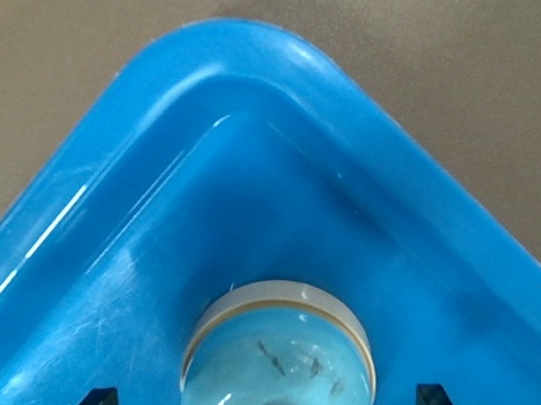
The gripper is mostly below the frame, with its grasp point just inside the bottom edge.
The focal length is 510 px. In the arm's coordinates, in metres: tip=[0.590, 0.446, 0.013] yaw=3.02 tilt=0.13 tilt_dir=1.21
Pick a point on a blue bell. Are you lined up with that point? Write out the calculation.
Blue bell: pixel (279, 386)
Going straight down, the gripper lands at: (266, 395)
Offset right in the picture: about 0.006 m
Offset up in the picture: about 0.017 m
Picture right, in the arm's axes = (cos(yaw), sin(yaw)) = (cos(3.02), sin(3.02)) = (-0.993, 0.121)
Picture up, in the arm's axes = (-sin(yaw), cos(yaw)) = (-0.121, -0.993)
Move = offset right * picture right + offset up * picture up = 0.006 * (-0.993, 0.121) + 0.017 * (-0.121, -0.993) = (-0.008, -0.016) m
New position = tip + move = (0.590, 0.446) + (-0.008, -0.016) = (0.582, 0.430) m
Length of the move = sqrt((-0.008)^2 + (-0.016)^2) = 0.018 m
Lined up (within 0.02 m)? 0.018 < 0.02, so yes
